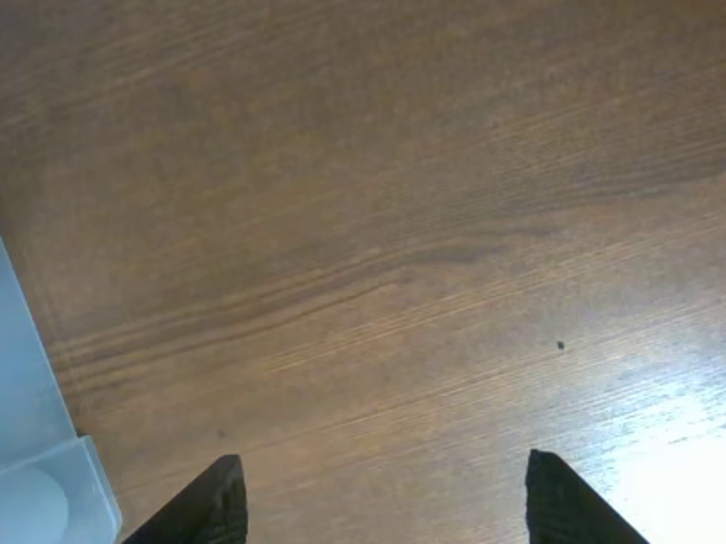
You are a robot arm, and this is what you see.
the depth at the point at <429, 350>?
Answer:
Approximately 14 inches
Guess how far the point at <91, 66> is from the lens.
Answer:
Approximately 15 inches
How far are the point at <52, 436> and the point at <91, 66> from each other?
Answer:
Approximately 9 inches
Camera-to-point at <49, 443> range?
Answer:
Approximately 15 inches
what is distance between the point at <616, 129> and the point at <49, 443>
Answer:
Approximately 16 inches
Using depth, how far is the point at <43, 282> from the point at <429, 350>?
Answer:
Approximately 10 inches
Tell me the distance between the camera and the point at <721, 309>.
Answer:
Approximately 14 inches
is the camera less than 25 inches away from the point at <52, 436>
Answer:
Yes
